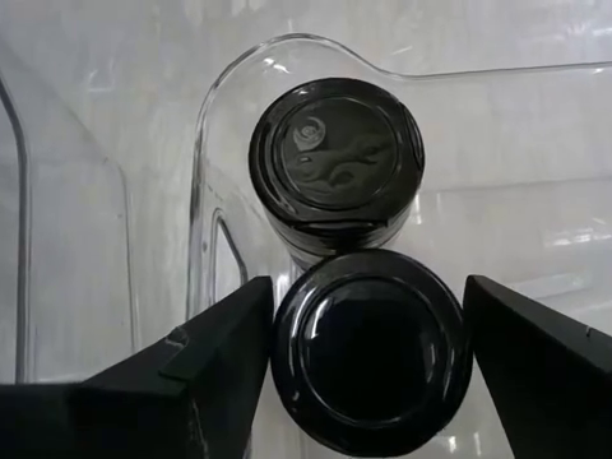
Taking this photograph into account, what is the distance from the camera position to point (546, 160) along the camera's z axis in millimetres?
213

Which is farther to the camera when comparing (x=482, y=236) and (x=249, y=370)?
(x=482, y=236)

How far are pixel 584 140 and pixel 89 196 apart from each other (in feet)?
0.878

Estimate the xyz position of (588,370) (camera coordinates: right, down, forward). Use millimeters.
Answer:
(44, 22, 61)

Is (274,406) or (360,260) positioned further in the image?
(274,406)

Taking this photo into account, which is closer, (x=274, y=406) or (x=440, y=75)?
(x=274, y=406)

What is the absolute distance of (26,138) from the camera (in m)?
0.244

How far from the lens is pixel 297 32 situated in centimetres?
24.9

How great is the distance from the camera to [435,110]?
0.227 meters

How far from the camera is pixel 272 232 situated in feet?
0.708

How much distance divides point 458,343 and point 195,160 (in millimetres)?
182

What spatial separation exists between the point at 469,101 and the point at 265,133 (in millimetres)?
167

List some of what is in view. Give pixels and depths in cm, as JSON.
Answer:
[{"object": "black-lidded jar", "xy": [367, 334], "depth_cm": 8.8}]

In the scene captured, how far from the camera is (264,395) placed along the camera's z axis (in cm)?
19.5

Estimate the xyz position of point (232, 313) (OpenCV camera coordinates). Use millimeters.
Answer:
(-14, 16, 83)

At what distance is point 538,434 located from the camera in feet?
0.246

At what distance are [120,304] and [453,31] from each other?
23.7 cm

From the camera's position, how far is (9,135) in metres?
0.245
